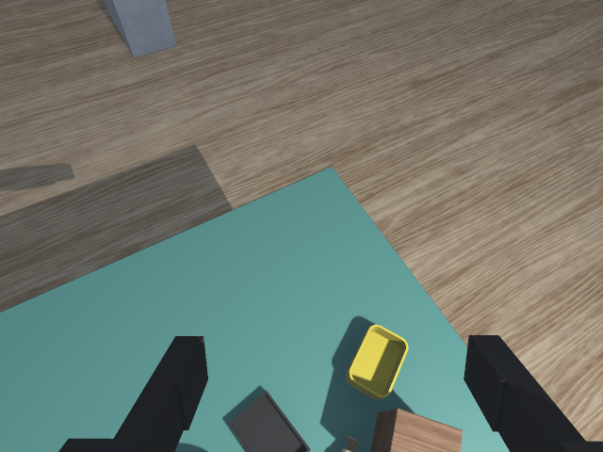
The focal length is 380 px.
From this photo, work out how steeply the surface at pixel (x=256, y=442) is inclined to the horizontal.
About 0°.
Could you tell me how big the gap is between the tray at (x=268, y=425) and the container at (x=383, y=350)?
About 3 inches.
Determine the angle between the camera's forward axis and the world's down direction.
About 29°.
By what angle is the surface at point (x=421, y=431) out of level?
About 0°.
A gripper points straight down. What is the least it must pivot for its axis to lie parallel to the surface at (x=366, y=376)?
About 90°.
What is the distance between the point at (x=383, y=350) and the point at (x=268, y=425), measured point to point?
About 6 inches.
